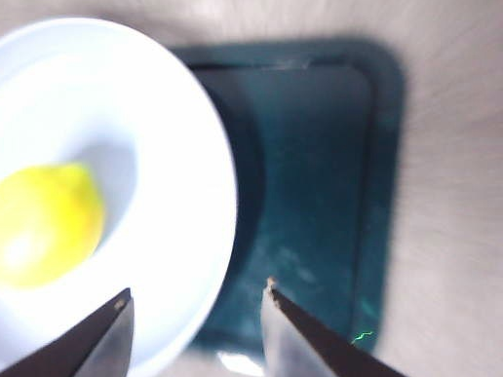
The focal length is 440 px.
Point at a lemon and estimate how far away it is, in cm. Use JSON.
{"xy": [38, 224], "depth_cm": 19.8}
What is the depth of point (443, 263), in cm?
19.7
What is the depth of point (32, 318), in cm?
25.8
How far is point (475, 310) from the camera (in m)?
0.193
